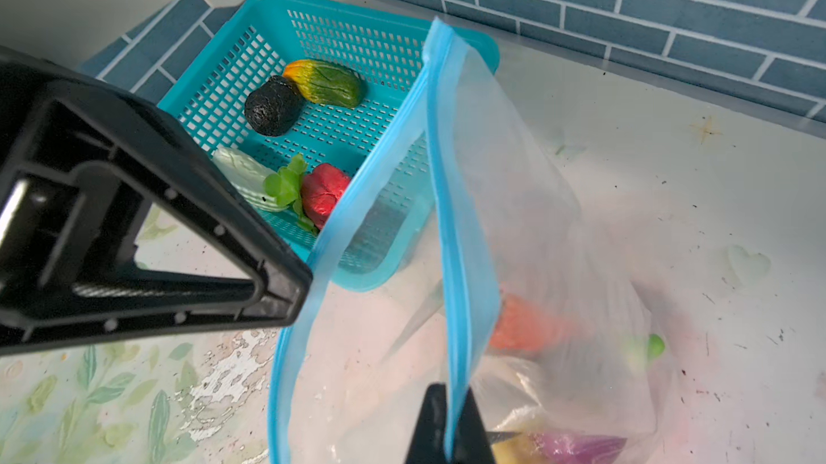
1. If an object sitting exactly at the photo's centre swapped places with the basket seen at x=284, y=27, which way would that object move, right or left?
left
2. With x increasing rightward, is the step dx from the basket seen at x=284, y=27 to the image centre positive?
yes
